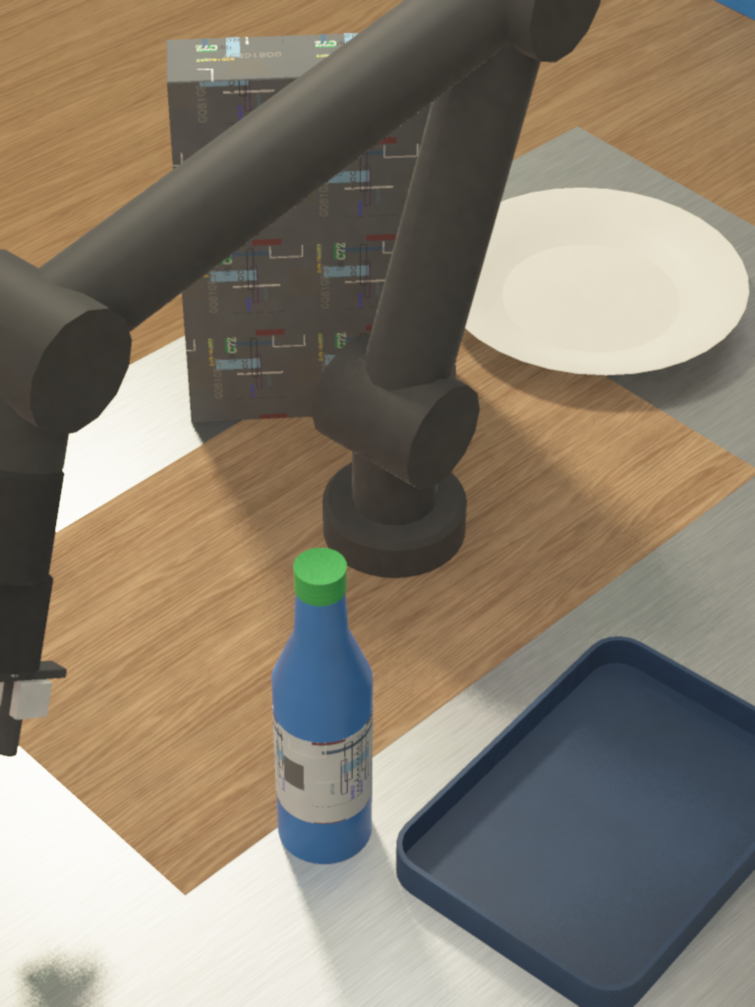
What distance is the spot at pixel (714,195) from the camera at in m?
about 3.31 m
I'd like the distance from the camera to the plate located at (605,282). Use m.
about 1.79 m
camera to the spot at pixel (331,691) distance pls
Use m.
about 1.25 m
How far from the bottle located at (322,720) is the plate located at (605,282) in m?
about 0.65 m
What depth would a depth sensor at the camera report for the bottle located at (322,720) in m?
about 1.26 m
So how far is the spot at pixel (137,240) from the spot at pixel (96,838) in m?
about 0.39 m
